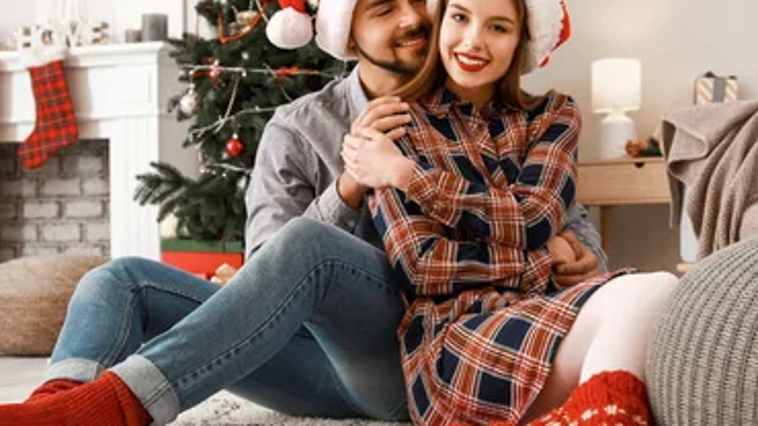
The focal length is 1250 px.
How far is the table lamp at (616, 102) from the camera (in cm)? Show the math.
Edge pixels: (616, 57), (616, 158)
True size ≈ 35.1 cm
Size in pixels = 158 - 57 = 101 px
Depth = focal length * true size / size in pixels = 1250 * 35.1 / 101 = 434.4 cm
